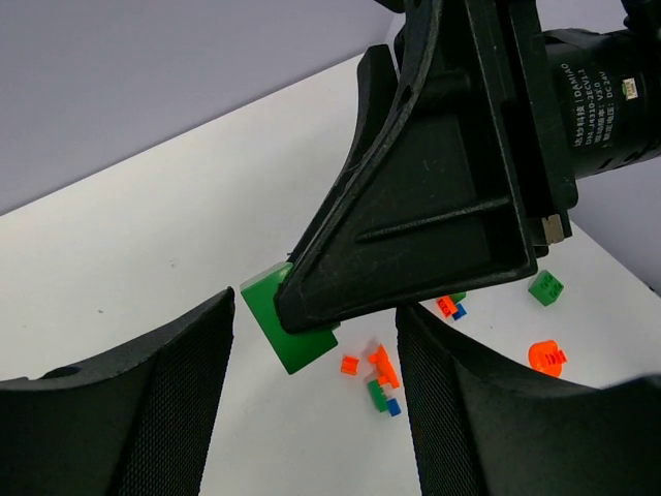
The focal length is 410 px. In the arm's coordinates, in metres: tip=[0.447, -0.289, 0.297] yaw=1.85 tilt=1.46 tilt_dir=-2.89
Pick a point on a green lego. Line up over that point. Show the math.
Green lego: at (377, 393)
Where the gripper would land: (313, 298)
Gap right in the picture ≈ 0.129 m
Gap up in the picture ≈ 0.035 m, ignoring height (the point only appears below the landing spot because of the viewpoint)
Picture right, in the arm's axes = (cos(yaw), sin(yaw)) = (cos(1.85), sin(1.85)) = (-0.276, 0.961)
Picture up, in the arm's axes = (-sin(yaw), cos(yaw)) = (-0.961, -0.276)
Move = gap right · picture right + gap up · picture up = 0.129 · (-0.276, 0.961) + 0.035 · (-0.961, -0.276) = (-0.069, 0.114) m
Goal = tip + move = (0.447, -0.289) + (-0.069, 0.114) = (0.378, -0.175) m
Distance to move = √((-0.069)² + 0.114²) = 0.133 m
Lined up already (within 0.02 m)? 0.133 ≥ 0.02, so no
